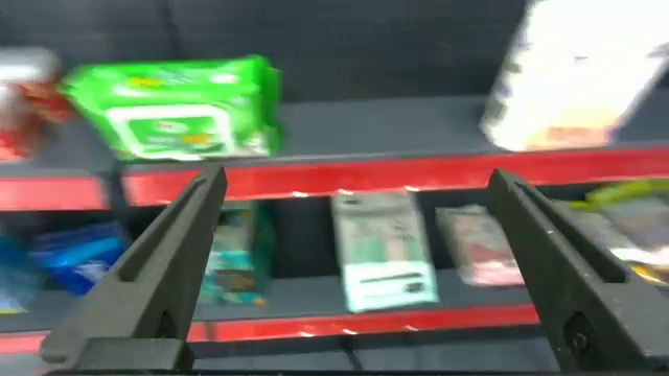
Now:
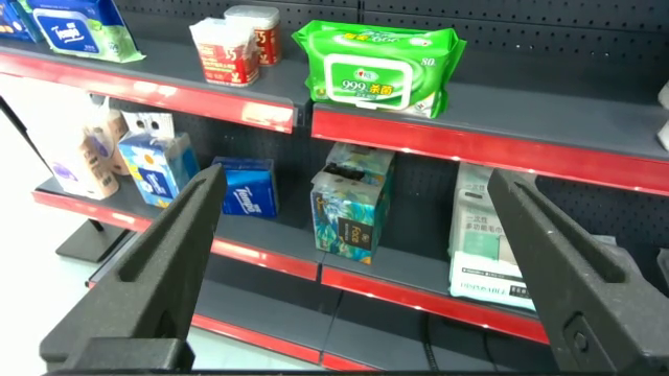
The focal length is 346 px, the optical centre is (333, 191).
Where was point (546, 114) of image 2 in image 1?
[387, 123]
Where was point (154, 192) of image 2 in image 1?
out of view
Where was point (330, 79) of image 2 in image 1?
[130, 137]
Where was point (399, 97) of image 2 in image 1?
[222, 143]
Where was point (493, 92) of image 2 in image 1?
[334, 106]
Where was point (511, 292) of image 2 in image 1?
[407, 290]
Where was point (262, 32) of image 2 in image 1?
[30, 84]
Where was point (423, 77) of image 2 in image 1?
[241, 118]
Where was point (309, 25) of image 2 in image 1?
[77, 73]
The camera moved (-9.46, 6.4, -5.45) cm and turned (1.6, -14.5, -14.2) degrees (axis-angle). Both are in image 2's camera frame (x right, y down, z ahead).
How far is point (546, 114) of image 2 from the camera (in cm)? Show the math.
Same point in image 1: (387, 123)
Lens distortion: small
Without the rotation = (387, 123) rotated by (-1.6, 14.5, 14.2) degrees = (497, 156)
Disparity in x = 497 - 546 = -49 px
Pixels from centre = 497 - 333 = 164 px
Depth = (focal length · move right - pixels from centre · move ahead) / disparity = (346 · (-9.46) - 164 · (-5.45)) / (-49) = (-3273.16 - (-893.8)) / (-49) = -2379.36 / (-49) = 48.6 cm
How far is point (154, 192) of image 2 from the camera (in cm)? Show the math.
Same point in image 1: out of view, so can't triangulate
Estimated depth ≈ 80.5 cm
